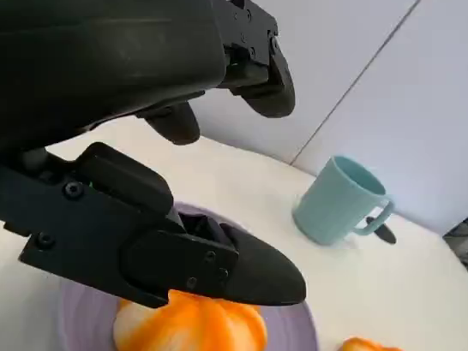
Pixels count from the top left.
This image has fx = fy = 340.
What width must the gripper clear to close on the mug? 10.1 centimetres
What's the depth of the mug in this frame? 37.6 centimetres
